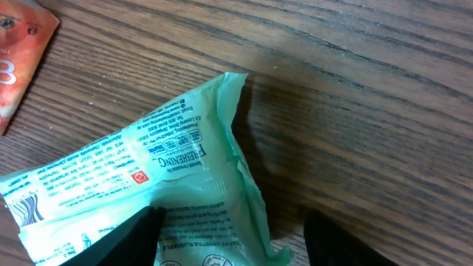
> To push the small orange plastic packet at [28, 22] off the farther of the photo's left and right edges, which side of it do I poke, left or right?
left
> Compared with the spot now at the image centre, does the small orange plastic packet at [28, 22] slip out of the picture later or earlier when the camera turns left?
later
